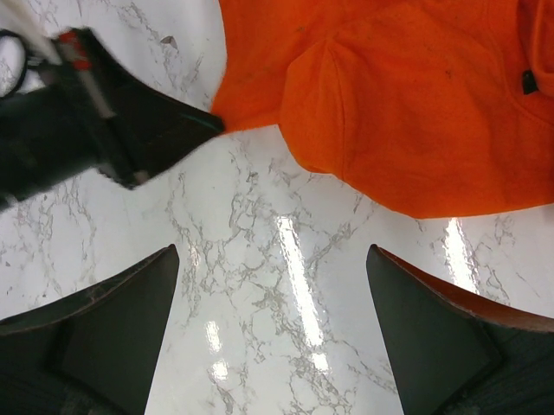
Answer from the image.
how about the point at x=170, y=262, is it farther than 10 inches from the camera Answer: no
How far from the camera would you say the point at x=228, y=144 is, in inches? Digits only. Answer: 12.6
distance camera the point at x=444, y=92
In inches, please. Digits only. Answer: 8.7
